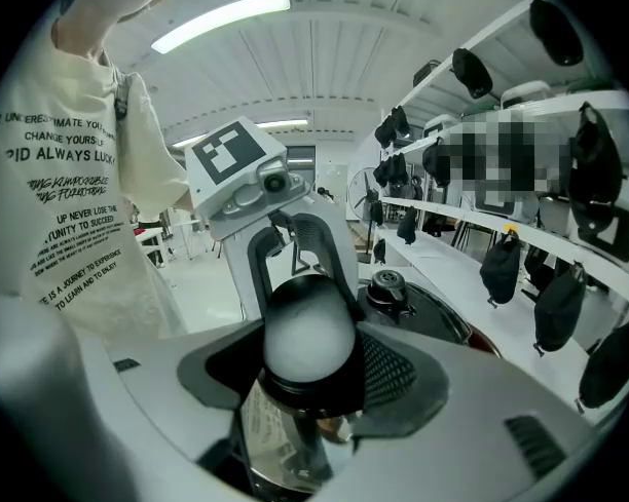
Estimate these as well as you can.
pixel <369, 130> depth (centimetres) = 347
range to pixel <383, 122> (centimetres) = 115
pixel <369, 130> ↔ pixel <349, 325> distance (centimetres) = 495
